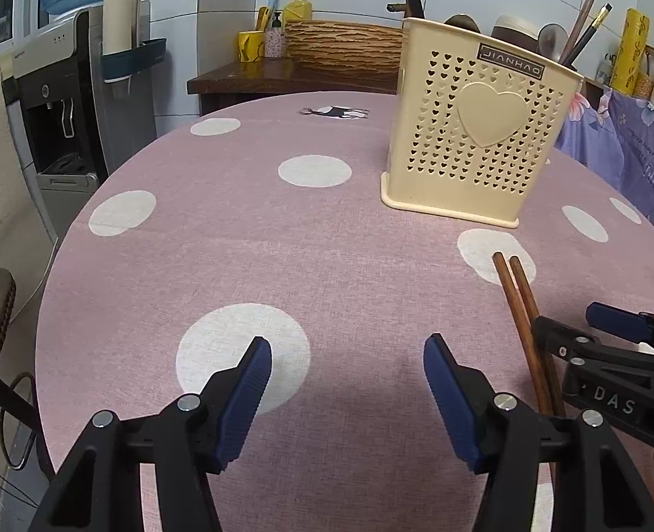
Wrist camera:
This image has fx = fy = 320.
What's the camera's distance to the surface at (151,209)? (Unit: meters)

approximately 0.239 m

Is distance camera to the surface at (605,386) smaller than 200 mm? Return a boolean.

true

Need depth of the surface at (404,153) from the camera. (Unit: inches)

approximately 8.8 in

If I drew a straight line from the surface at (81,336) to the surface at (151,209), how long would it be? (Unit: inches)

approximately 5.1 in

